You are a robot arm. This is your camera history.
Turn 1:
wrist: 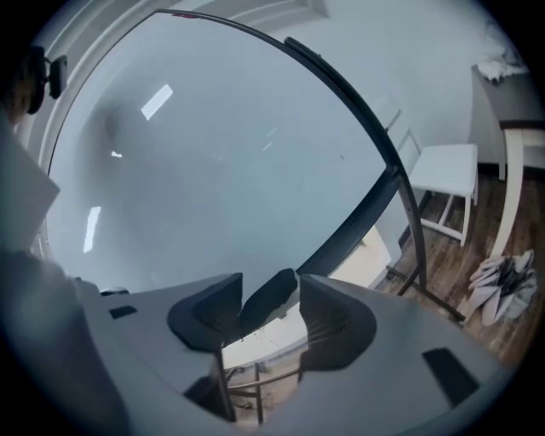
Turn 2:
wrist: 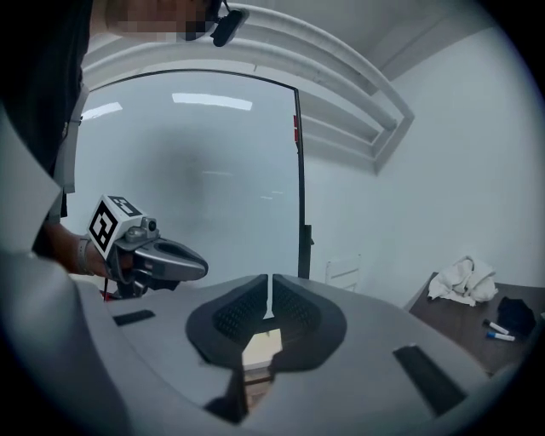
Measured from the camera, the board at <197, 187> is 310 millimeters away.
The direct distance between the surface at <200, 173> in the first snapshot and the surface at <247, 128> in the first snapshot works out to 94 millimeters.
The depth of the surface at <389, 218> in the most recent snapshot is 954 millimeters.
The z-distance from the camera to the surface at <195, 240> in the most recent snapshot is 306 millimeters.
